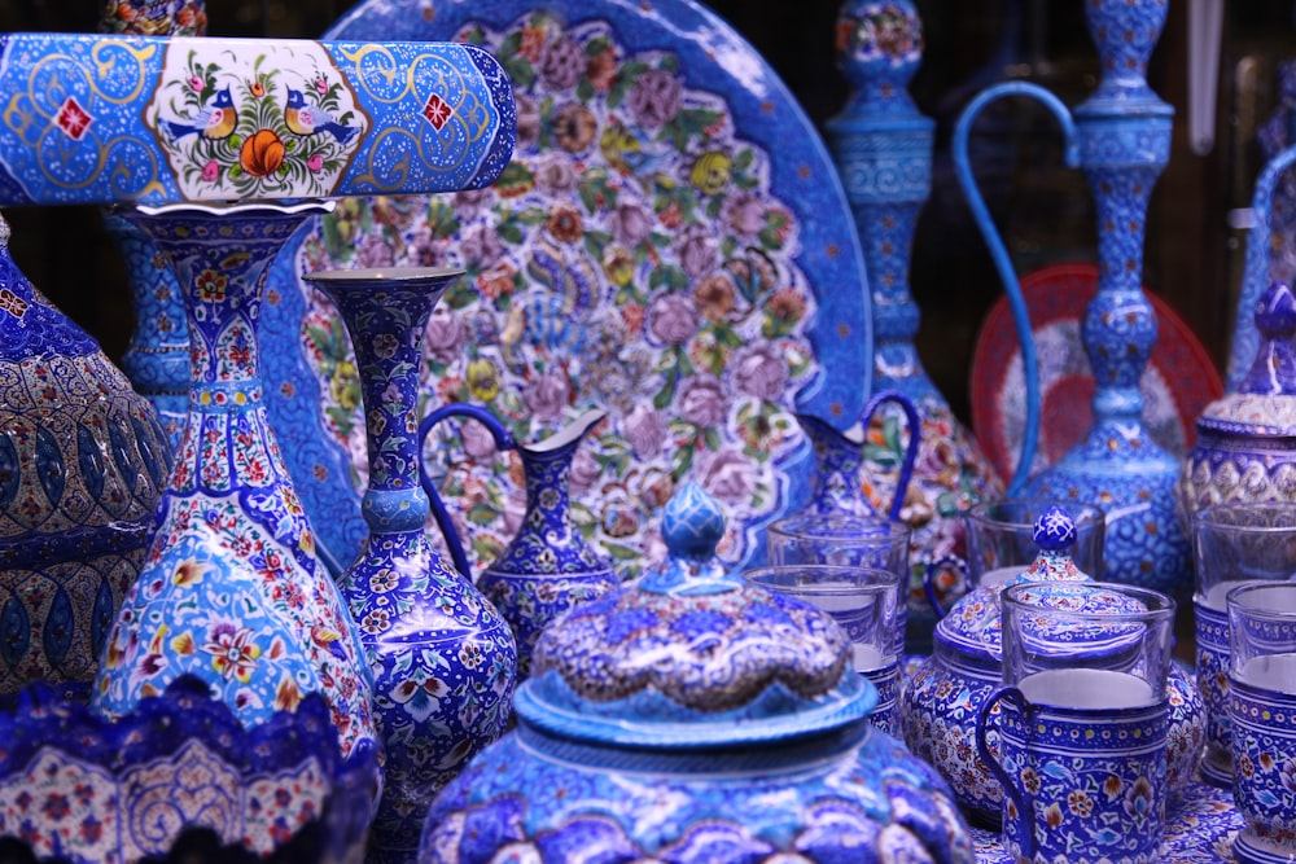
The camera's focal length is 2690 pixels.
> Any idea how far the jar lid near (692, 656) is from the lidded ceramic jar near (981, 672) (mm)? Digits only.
255
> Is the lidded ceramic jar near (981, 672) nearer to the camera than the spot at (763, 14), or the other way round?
lidded ceramic jar near (981, 672)
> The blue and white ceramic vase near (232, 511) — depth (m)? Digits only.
1.023
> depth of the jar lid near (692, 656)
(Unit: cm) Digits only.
94.6
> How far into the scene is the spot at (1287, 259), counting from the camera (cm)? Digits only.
165.4
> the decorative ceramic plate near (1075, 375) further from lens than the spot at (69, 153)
yes
